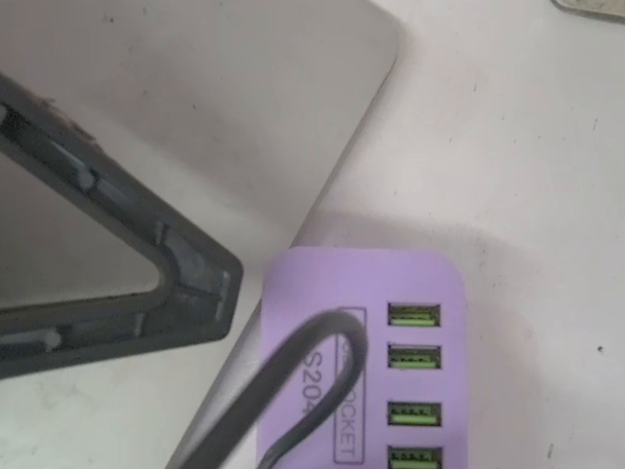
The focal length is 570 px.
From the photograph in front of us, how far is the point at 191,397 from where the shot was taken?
0.151m

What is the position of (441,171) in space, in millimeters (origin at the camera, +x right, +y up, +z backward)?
(42, 18, -197)

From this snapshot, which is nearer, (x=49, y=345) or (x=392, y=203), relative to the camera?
(x=49, y=345)

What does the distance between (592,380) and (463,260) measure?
5.4cm

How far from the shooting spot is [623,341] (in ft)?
0.625

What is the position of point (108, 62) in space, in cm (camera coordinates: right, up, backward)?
(-6.1, 4.7, -17.6)

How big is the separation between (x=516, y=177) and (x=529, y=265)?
0.028 metres

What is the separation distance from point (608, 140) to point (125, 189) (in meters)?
0.175

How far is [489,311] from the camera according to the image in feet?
0.607

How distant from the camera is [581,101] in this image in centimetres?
21.5

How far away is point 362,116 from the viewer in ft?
0.624

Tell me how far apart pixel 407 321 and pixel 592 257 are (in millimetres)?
92

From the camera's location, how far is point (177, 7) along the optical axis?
0.618ft

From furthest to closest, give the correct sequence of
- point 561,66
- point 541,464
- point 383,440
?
point 561,66
point 541,464
point 383,440

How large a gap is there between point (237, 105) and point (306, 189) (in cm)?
3.2

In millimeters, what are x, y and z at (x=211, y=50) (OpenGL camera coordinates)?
(-32, 52, -185)

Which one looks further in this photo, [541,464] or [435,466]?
[541,464]

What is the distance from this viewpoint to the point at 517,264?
0.192 m

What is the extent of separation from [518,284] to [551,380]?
0.098 ft

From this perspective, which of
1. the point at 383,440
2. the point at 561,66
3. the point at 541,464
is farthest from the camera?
the point at 561,66

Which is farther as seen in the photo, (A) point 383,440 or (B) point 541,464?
(B) point 541,464

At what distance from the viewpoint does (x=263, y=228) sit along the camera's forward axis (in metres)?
0.169

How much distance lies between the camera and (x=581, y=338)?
0.617 ft
